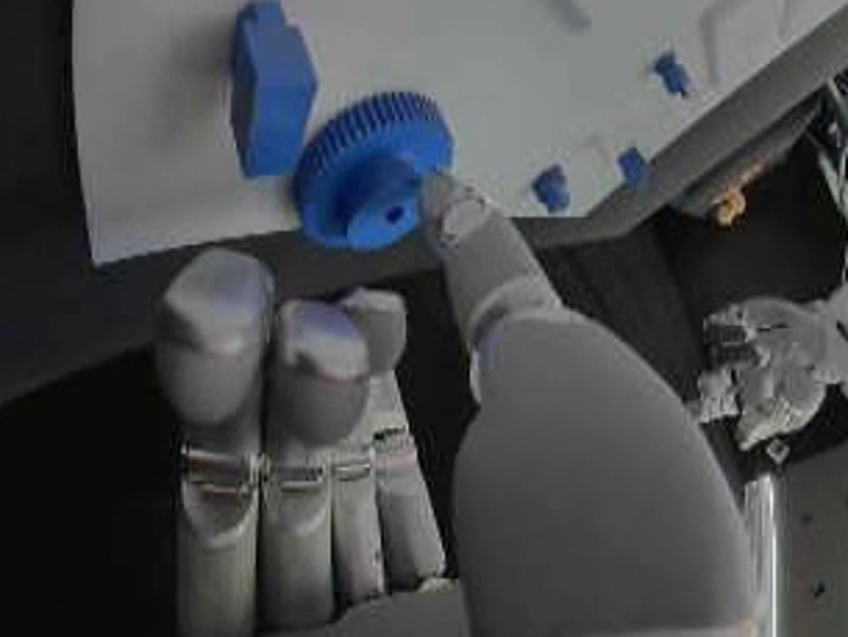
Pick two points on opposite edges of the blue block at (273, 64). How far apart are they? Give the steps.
Physical size ≈ 3.1 cm
Endpoints: (273, 1), (273, 173)
Size in pixels = 173 - 1 = 172 px
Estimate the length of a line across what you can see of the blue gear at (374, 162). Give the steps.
Physical size ≈ 5.4 cm
Endpoints: (325, 247), (413, 95)
Size in pixels = √((413 - 325)² + (247 - 95)²) = 176 px
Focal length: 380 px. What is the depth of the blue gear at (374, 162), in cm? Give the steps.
Depth = focal length · physical size / size in pixels = 380 · 5.4 / 176 = 11.7 cm
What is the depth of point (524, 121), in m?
0.157
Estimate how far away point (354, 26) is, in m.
0.078
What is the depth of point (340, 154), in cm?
10.2
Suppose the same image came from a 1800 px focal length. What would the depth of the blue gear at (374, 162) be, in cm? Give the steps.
Depth = focal length · physical size / size in pixels = 1800 · 5.4 / 176 = 55.2 cm
